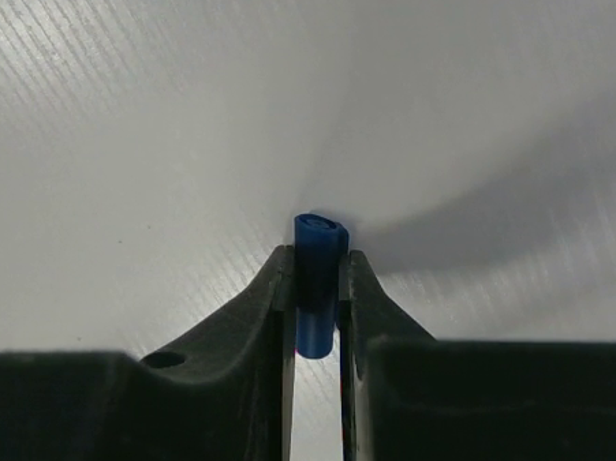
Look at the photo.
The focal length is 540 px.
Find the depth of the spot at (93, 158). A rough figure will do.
141 mm
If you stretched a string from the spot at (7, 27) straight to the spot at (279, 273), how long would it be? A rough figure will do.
88 mm
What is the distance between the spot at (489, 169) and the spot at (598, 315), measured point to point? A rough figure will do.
52 mm
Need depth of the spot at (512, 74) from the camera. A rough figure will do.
119 mm
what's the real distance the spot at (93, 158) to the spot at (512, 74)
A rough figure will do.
106 mm
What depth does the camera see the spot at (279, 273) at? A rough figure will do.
123 mm
